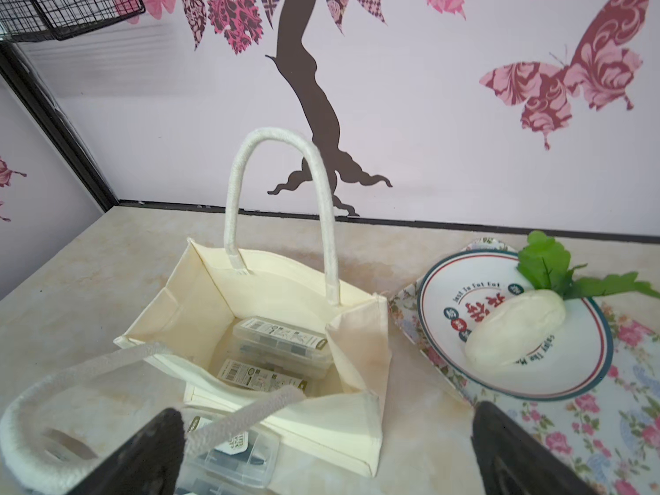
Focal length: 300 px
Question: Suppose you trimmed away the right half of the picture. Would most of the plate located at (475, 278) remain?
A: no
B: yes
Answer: A

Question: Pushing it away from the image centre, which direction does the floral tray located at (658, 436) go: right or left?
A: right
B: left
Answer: A

